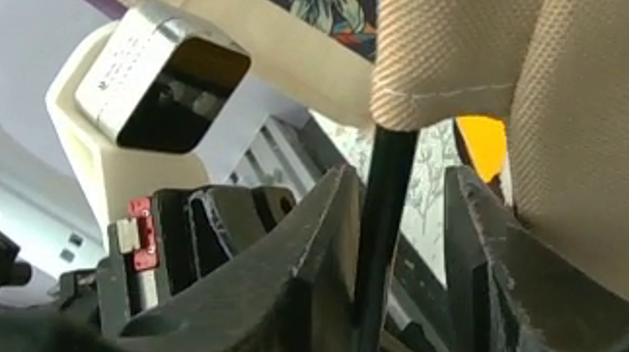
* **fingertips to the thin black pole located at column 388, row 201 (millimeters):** 13
